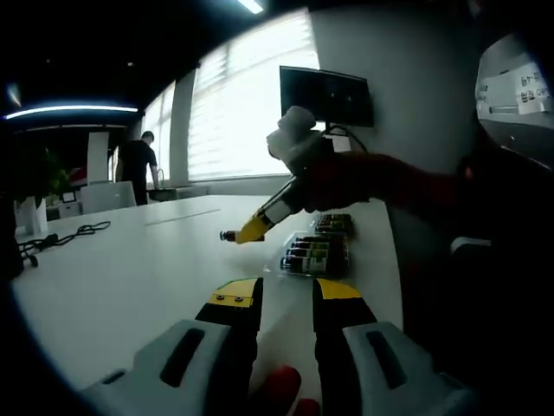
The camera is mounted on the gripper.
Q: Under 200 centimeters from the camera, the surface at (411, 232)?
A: Yep.
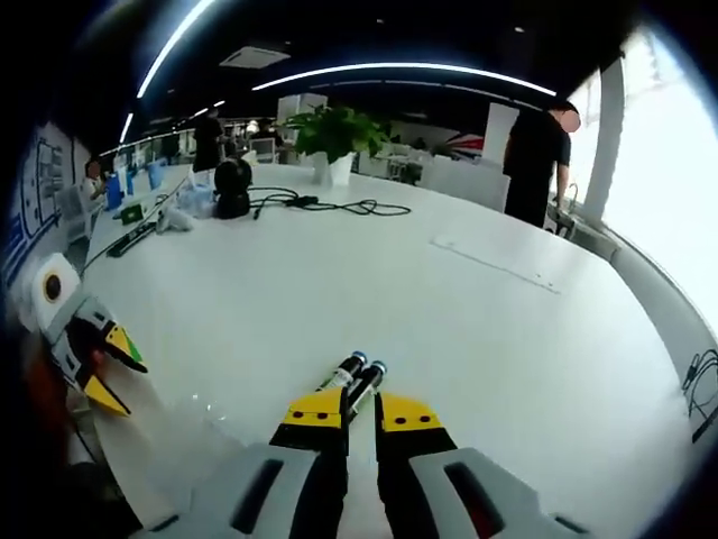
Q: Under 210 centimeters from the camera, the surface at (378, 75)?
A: Nope.
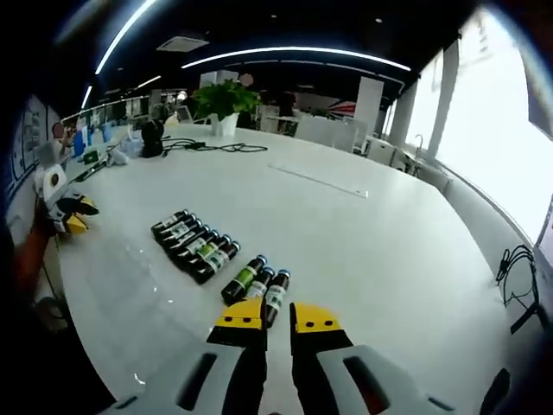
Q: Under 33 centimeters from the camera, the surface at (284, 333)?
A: Yep.
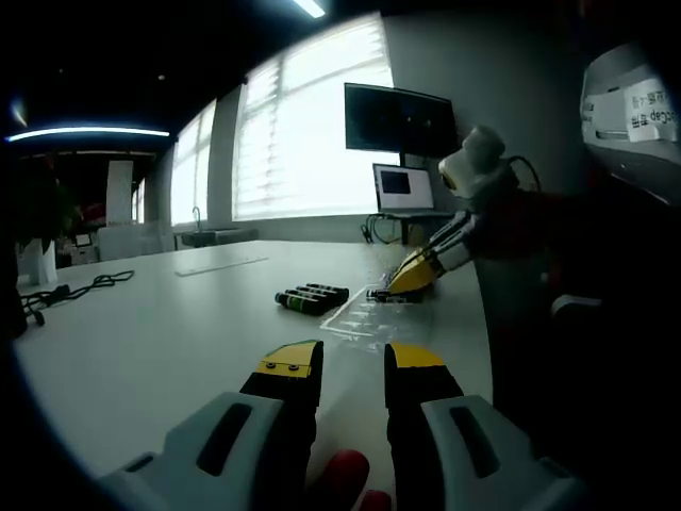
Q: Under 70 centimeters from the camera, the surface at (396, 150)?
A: Nope.
